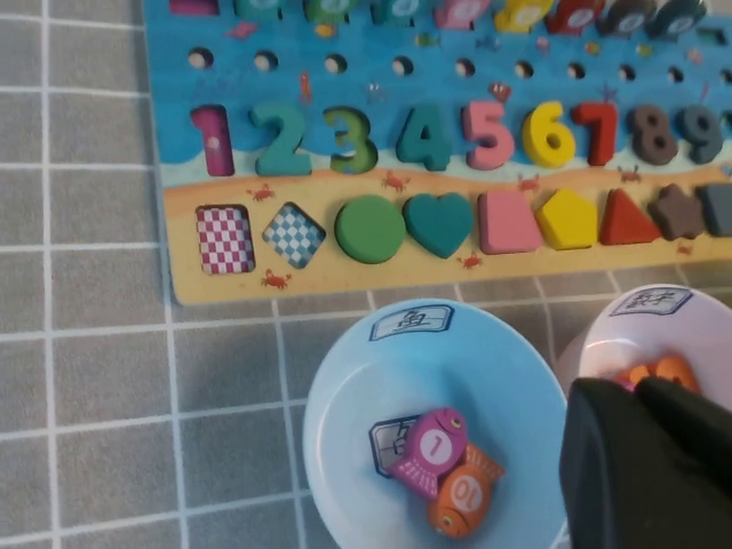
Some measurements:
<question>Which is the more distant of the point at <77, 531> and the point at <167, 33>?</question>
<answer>The point at <167, 33>.</answer>
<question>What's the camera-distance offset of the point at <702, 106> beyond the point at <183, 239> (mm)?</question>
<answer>120mm.</answer>
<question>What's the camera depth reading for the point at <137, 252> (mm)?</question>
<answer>324mm.</answer>
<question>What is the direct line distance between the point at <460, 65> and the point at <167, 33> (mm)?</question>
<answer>162mm.</answer>
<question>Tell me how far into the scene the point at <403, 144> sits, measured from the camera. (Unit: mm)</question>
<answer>358mm.</answer>
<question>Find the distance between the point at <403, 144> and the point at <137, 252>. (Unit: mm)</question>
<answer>141mm.</answer>
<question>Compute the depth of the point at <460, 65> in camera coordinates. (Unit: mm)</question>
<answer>403mm.</answer>
